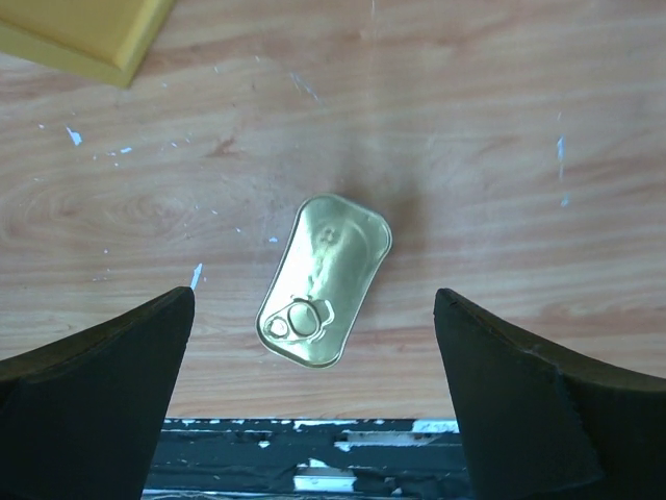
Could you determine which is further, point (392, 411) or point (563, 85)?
point (392, 411)

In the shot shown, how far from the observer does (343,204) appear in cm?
22.2

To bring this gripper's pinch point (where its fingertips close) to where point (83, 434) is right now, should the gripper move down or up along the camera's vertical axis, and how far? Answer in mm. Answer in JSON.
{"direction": "down", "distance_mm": 21}

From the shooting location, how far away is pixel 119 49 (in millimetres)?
261

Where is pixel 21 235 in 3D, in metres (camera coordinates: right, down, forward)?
(-0.244, -0.009, 0.317)

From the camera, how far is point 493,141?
24.9 cm

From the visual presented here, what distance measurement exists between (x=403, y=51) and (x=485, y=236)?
4.99 inches

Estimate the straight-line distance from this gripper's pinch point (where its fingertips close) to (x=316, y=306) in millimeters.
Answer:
88

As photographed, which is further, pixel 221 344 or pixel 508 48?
pixel 221 344

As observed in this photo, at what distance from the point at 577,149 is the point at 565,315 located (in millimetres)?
104

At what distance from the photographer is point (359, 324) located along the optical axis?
284mm

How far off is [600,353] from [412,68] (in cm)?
21.9

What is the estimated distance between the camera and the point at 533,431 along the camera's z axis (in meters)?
0.079

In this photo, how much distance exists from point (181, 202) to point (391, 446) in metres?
0.234

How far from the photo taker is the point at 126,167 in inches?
11.49

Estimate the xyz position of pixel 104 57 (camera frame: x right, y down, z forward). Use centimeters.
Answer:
(-14.3, -12.0, 25.4)

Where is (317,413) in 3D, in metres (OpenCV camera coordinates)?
(-0.009, 0.123, 0.301)

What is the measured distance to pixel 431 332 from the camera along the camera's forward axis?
276mm

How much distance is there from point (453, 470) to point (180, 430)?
21.3 cm

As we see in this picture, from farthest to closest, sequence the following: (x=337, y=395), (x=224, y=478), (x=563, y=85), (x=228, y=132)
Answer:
(x=224, y=478), (x=337, y=395), (x=228, y=132), (x=563, y=85)

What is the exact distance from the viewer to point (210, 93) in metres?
0.272

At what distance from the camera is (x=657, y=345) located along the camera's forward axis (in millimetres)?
254

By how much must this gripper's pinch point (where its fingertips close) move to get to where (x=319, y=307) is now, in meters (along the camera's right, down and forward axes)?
(0.001, 0.016, 0.087)

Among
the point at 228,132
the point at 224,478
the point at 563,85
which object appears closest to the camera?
the point at 563,85

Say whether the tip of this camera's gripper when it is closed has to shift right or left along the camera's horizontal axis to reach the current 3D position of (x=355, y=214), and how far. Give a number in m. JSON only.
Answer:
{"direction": "right", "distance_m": 0.020}

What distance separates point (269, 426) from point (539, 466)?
0.267m

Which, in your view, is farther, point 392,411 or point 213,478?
point 213,478
